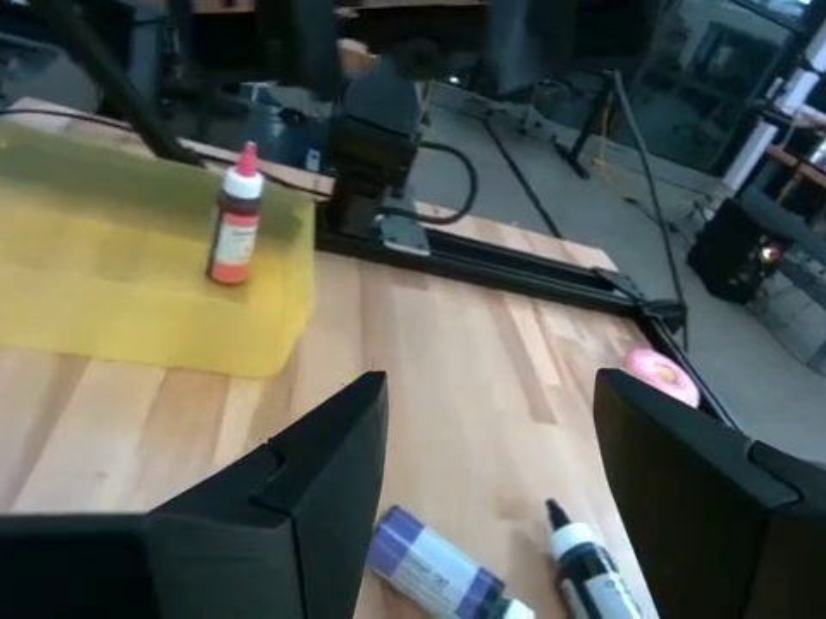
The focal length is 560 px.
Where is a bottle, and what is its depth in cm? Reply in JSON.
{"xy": [589, 582], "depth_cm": 32.3}
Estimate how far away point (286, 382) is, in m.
0.408
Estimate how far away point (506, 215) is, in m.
3.246
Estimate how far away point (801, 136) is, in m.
3.574
